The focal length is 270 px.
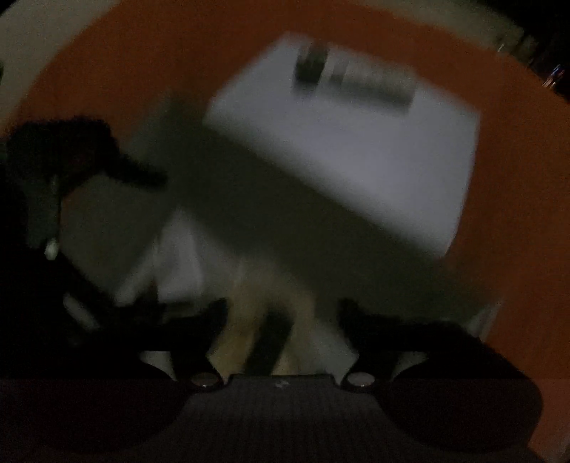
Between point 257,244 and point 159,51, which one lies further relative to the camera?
point 159,51

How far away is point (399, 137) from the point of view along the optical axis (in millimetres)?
335

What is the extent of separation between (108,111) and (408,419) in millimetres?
640

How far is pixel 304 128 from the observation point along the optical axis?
347 mm

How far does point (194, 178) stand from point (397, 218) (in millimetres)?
268

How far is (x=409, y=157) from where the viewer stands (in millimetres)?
326

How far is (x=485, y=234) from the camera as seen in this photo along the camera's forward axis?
29.6cm

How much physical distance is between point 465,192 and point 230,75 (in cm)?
43.7

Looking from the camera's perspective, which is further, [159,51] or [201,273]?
[159,51]

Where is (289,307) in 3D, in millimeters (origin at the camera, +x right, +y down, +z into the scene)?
(5, 70, 297)

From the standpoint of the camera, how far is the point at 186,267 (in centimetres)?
31.8

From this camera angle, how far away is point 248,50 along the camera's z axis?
16.76 inches

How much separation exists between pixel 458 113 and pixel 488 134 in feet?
0.230

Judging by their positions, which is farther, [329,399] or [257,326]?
[257,326]

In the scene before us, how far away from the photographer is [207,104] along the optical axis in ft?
1.261

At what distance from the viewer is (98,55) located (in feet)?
1.702

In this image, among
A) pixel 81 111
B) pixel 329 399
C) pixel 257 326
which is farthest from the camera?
pixel 81 111

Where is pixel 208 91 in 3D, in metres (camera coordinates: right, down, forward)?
(-0.135, -0.272, 0.396)

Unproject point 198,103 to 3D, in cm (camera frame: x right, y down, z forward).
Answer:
(-14.8, -24.2, 38.9)

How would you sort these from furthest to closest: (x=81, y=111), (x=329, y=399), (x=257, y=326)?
(x=81, y=111) → (x=257, y=326) → (x=329, y=399)

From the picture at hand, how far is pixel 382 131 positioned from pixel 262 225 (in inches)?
8.64

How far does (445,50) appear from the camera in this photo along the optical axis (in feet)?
1.347

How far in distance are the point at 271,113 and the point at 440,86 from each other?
0.334 m
